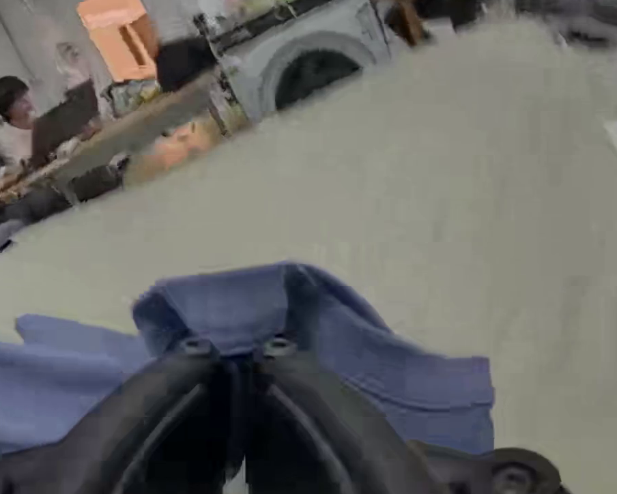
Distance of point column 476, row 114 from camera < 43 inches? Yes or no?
yes
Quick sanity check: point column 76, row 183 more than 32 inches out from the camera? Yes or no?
yes
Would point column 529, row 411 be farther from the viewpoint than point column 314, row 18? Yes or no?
no
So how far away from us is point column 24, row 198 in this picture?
I'd say 56 inches.
